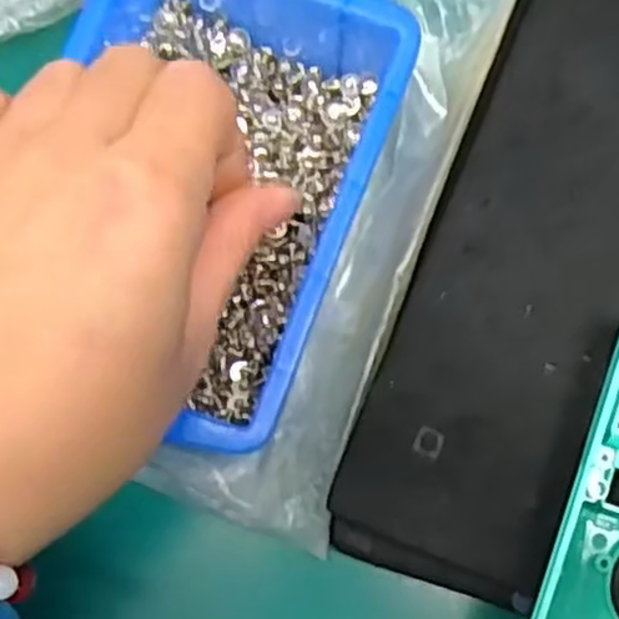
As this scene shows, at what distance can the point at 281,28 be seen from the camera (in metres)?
0.314

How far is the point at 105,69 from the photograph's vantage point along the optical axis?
247 millimetres

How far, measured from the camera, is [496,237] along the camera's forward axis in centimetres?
28.9

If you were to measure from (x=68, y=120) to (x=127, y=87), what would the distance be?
0.063 feet

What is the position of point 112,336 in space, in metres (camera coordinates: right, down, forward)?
(-0.044, 0.006, 0.201)

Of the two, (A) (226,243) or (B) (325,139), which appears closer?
(A) (226,243)

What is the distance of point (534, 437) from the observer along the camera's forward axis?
276mm

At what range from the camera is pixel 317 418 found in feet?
0.993

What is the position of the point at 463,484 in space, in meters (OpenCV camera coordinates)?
(0.049, 0.056, 0.273)

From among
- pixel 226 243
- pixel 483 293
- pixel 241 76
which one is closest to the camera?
pixel 226 243

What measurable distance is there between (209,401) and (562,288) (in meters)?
0.119

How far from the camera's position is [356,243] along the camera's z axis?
0.316 metres

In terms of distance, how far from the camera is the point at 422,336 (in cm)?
28.2

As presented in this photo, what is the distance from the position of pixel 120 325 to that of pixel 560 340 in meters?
0.146

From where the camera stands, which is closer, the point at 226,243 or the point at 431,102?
the point at 226,243

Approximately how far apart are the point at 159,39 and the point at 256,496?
0.510ft

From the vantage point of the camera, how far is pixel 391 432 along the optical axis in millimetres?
276

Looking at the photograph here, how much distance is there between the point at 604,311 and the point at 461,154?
7.1cm

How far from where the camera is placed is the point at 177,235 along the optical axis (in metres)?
0.214

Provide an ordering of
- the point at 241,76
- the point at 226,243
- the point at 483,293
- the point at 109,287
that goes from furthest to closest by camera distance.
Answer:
the point at 241,76, the point at 483,293, the point at 226,243, the point at 109,287

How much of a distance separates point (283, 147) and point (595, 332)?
122mm

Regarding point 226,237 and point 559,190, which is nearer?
point 226,237

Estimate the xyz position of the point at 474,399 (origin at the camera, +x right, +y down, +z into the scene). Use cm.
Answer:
(5.3, 2.9, 27.8)
